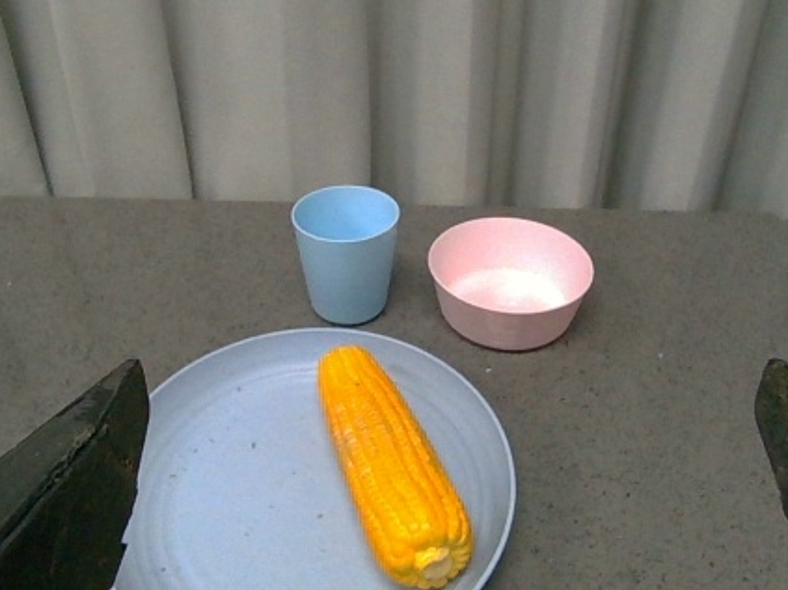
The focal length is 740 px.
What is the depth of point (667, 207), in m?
0.709
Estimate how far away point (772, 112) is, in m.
0.674
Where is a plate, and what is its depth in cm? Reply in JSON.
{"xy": [248, 555], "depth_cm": 38.5}
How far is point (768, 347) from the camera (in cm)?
52.7
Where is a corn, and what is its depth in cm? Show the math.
Pixel: (408, 505)
Endpoints: (348, 487), (432, 445)
Span in pixels = √((432 - 348)² + (487 - 445)²) = 94 px
Real span ≈ 4.8 cm
Depth = focal length · real span / span in pixels = 740 · 4.8 / 94 = 37.8 cm
